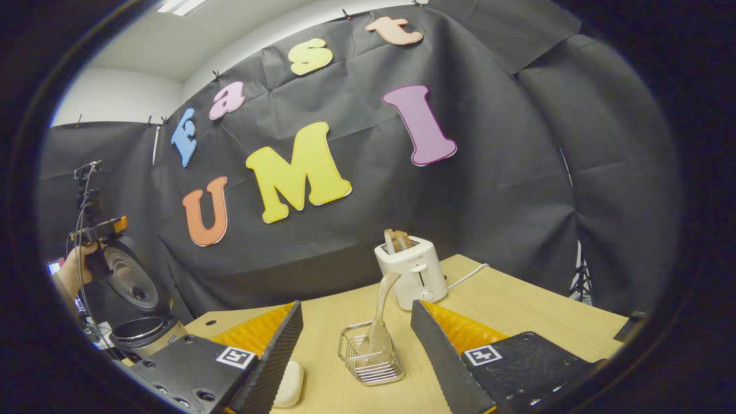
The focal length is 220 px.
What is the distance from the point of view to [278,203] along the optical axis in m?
0.747

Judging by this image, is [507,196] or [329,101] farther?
[329,101]

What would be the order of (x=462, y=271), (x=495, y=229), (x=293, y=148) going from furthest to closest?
(x=293, y=148) > (x=495, y=229) > (x=462, y=271)

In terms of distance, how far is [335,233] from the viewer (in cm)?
71.1

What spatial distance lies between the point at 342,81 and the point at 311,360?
3.229ft

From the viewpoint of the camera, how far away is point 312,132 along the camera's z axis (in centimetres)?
73.4

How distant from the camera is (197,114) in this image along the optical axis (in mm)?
853

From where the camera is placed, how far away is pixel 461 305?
15.73 inches

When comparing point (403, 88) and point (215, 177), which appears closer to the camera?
point (403, 88)

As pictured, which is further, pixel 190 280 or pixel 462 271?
pixel 190 280

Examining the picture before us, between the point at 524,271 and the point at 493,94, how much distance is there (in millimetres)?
716

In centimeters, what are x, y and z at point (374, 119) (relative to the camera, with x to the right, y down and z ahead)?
(2.7, -33.6, 69.7)

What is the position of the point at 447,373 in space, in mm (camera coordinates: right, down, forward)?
(38, 82, 67)

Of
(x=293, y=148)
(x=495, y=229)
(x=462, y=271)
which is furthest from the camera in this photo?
(x=293, y=148)

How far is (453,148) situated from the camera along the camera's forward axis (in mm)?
658

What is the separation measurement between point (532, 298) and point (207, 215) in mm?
1155

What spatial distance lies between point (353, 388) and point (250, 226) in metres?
0.725

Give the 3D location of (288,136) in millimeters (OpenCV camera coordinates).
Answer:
(-287, -301, 751)

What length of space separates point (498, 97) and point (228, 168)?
43.25 inches

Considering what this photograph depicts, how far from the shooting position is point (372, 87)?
70.0cm

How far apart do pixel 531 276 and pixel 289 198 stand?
0.931 metres

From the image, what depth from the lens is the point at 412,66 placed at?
66.3 cm

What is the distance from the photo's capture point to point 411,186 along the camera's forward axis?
68.4 cm
